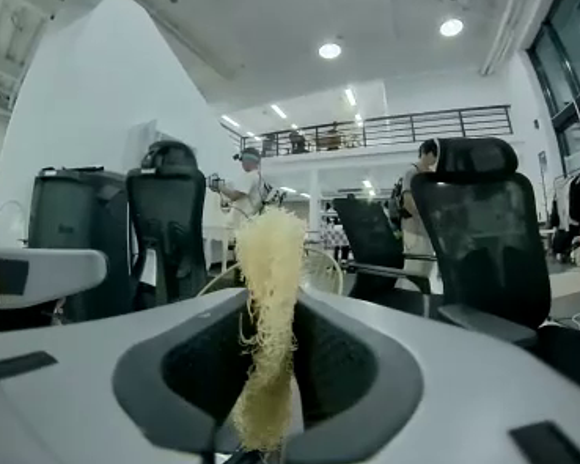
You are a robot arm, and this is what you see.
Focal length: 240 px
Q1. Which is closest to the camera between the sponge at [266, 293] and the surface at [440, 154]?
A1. Of the surface at [440, 154] and the sponge at [266, 293], the one nearer the lens is the sponge at [266, 293].

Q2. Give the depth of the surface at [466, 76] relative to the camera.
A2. The distance from the camera to the surface at [466, 76] is 332 centimetres.

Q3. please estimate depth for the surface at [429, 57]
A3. The camera's distance to the surface at [429, 57] comes out to 345 centimetres.

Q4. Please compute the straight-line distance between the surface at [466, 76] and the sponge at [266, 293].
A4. The real-world distance between the surface at [466, 76] and the sponge at [266, 293] is approximately 555 centimetres.

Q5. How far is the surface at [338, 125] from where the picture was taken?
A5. In this image, the depth of the surface at [338, 125] is roughly 443 centimetres.

